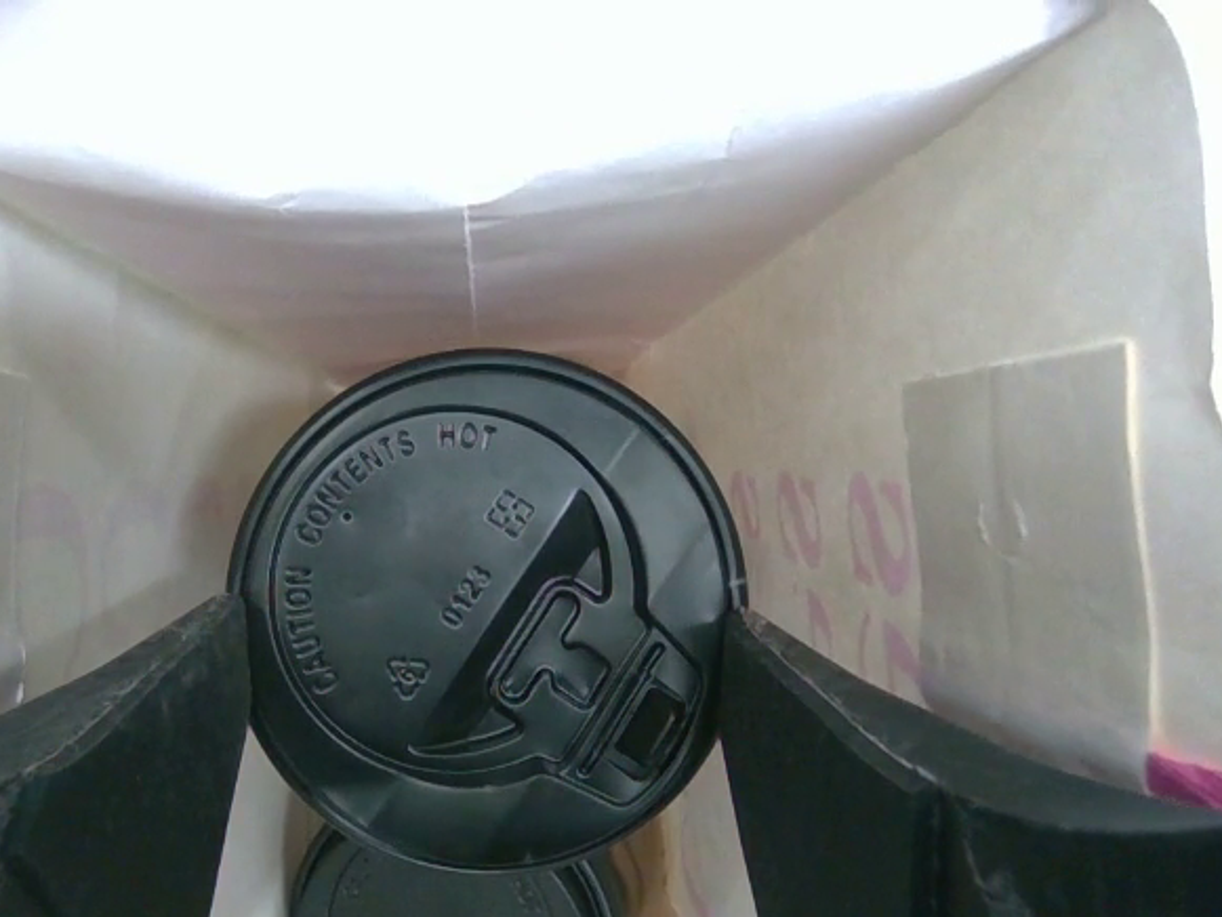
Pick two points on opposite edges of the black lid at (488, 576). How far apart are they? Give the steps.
Actual size ~ 8.1 cm
Edge pixels: (427, 861), (537, 355)
Apparent size = sqrt((537 - 427)**2 + (861 - 355)**2) = 518 px
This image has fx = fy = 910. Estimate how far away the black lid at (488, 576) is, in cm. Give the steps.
Distance = focal length * actual size / apparent size = 910 * 8.1 / 518 = 14.2 cm
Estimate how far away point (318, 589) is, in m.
0.145
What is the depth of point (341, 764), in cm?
14.1
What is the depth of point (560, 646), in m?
0.144
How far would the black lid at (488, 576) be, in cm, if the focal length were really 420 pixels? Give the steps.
Distance = focal length * actual size / apparent size = 420 * 8.1 / 518 = 6.6 cm
